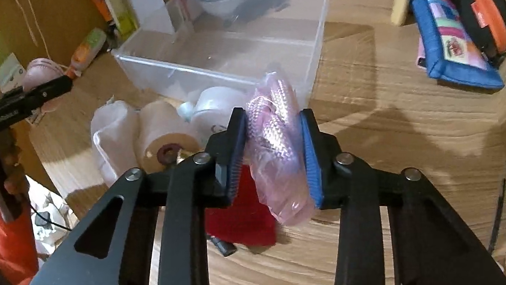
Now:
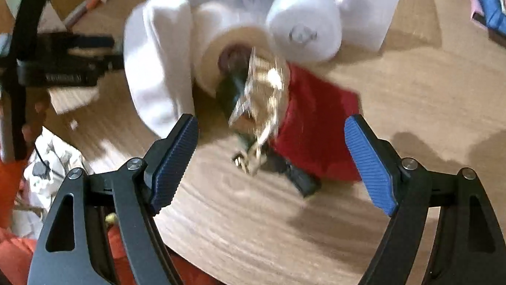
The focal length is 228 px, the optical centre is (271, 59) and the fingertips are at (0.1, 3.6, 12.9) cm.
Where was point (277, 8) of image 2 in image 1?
[200, 108]
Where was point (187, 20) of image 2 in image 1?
[128, 130]
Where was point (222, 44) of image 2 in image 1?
[157, 146]
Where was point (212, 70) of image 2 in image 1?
[154, 163]
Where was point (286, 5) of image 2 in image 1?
[205, 107]
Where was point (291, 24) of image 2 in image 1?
[210, 124]
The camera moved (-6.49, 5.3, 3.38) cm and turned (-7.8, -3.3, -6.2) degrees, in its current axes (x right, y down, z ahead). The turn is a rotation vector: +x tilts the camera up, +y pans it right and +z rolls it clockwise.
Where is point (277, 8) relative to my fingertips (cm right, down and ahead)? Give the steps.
In image 1: (200, 108)
Lens distortion: too large to triangulate
Depth ~ 17.4 cm
Right of the camera = (x - centre x) * depth / focal length = (277 - 271) * 17.4 / 228 = 0.5 cm
Down from the camera = (y - centre y) * depth / focal length = (8 - 59) * 17.4 / 228 = -3.9 cm
Offset = (right, down, depth) - fingertips = (0.5, -3.9, 17.4) - (0.1, 3.6, 12.9) = (0.4, -7.5, 4.5) cm
If I closed now, would that point be between the fingertips? no
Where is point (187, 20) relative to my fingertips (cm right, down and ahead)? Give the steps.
In image 1: (128, 130)
Lens distortion: too large to triangulate
Depth ~ 14.4 cm
Right of the camera ~ -5.6 cm
Down from the camera ~ -2.6 cm
Offset = (right, down, depth) - fingertips = (-5.6, -2.6, 14.4) - (0.1, 3.6, 12.9) = (-5.7, -6.2, 1.5) cm
If I closed now, would that point be between the fingertips? no
